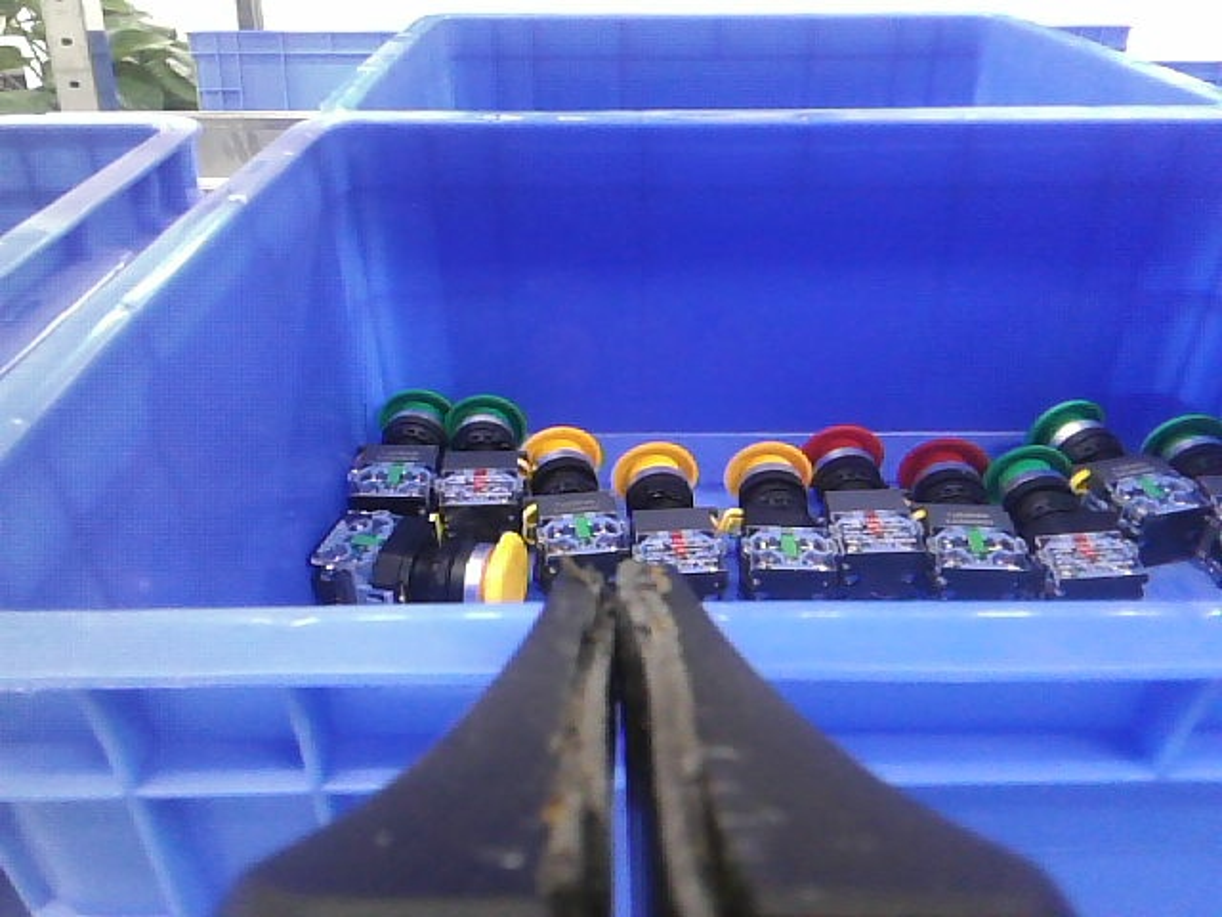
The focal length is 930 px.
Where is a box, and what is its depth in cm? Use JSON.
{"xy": [451, 62], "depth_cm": 69.9}
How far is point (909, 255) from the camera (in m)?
0.428
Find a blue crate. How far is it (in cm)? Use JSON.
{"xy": [252, 71], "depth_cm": 138.5}
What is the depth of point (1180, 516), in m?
0.381
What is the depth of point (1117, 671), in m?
0.138
